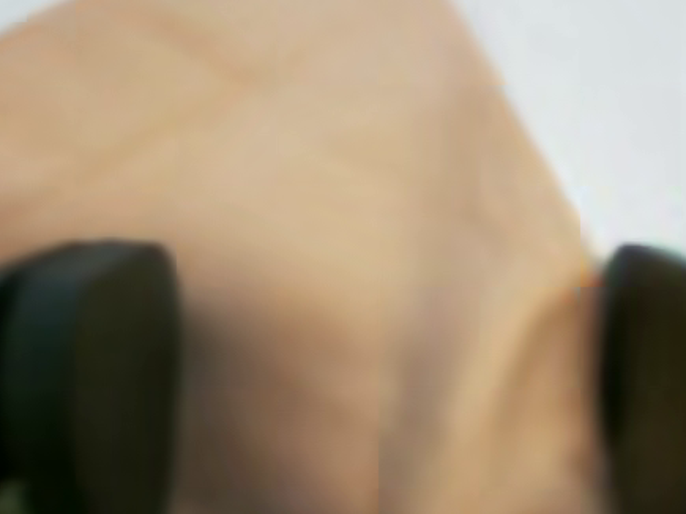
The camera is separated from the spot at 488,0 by 0.134 m.
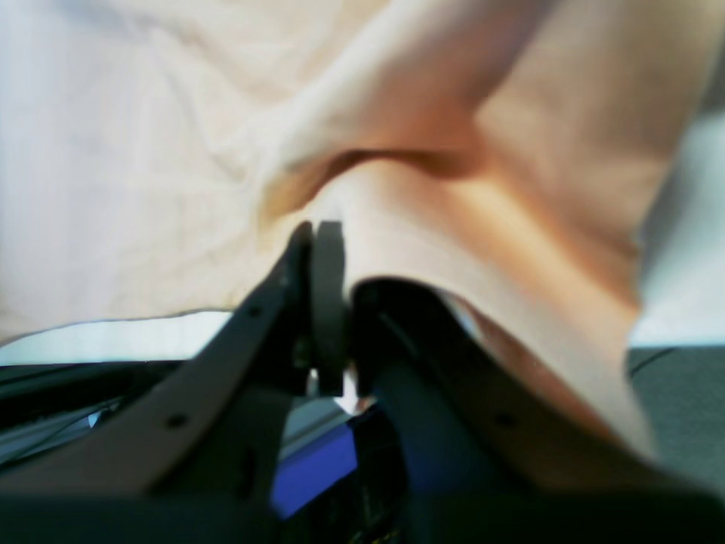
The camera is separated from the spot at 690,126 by 0.136 m.
